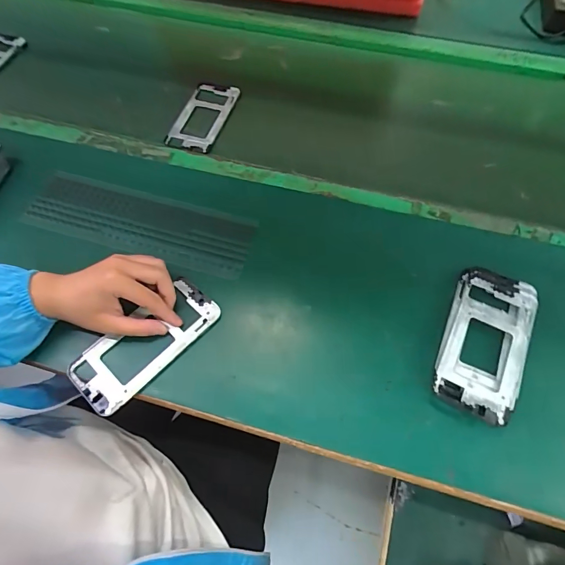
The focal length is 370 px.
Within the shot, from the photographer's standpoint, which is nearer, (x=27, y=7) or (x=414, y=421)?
(x=414, y=421)

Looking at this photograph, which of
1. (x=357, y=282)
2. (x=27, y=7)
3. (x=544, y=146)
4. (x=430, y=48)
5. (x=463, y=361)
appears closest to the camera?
(x=463, y=361)

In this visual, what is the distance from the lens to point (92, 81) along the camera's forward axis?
68.6cm

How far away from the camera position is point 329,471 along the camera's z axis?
0.998 metres

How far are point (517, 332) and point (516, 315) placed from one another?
22 mm

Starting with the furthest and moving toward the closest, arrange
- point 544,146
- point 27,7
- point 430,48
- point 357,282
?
point 27,7
point 430,48
point 544,146
point 357,282

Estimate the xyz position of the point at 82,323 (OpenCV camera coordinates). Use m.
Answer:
(-0.212, 0.043, 0.390)

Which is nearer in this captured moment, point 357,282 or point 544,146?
point 357,282

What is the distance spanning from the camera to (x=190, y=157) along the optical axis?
54.2 centimetres

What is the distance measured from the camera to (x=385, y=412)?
368 millimetres

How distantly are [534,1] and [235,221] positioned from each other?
0.761 meters

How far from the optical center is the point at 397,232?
467 mm

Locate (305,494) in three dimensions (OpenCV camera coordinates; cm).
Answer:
(6.4, 57.8, 100.4)

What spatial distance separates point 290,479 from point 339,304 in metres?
0.779

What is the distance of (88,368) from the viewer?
15.47 inches

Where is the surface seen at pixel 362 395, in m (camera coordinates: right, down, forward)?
(0.082, 0.117, 0.381)

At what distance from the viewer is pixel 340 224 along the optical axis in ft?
1.577

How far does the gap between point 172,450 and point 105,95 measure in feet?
2.104

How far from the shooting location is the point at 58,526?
0.881ft

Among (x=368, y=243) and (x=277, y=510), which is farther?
(x=277, y=510)

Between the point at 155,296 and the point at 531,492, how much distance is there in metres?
0.409

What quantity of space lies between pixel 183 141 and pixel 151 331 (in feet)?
1.069

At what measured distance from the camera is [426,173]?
2.188 ft
